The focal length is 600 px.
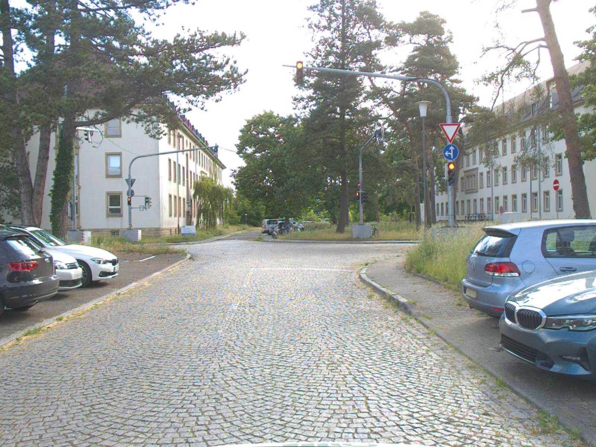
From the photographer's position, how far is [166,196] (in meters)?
58.7

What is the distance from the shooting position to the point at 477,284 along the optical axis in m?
8.46

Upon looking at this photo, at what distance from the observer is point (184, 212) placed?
7026 cm

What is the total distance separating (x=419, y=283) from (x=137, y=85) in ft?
64.4

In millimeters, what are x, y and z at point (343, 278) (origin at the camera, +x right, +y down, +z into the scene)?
(1261, 1464, 16784)

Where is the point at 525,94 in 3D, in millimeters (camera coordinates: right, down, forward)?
(10523, -5682, 27754)

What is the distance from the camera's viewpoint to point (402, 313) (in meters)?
10.5

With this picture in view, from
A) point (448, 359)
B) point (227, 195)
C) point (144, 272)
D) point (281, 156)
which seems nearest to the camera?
point (448, 359)

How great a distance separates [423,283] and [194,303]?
532 centimetres

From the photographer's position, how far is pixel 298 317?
31.8 ft

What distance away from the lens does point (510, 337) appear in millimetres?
6374

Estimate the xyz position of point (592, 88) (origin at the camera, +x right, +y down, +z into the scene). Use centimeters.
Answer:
(1668, -728, 3407)

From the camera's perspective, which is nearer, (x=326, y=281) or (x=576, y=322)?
(x=576, y=322)

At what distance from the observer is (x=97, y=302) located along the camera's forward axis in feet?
41.2

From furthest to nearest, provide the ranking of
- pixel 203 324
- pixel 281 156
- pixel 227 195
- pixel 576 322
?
pixel 227 195 > pixel 281 156 > pixel 203 324 > pixel 576 322

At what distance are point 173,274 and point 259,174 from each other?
43.4 m

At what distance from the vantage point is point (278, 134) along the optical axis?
6548cm

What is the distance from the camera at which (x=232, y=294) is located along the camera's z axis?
12948 millimetres

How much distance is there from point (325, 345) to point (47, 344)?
3841mm

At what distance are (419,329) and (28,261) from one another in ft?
20.8

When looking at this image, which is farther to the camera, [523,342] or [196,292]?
[196,292]

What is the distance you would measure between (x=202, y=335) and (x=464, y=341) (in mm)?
3511
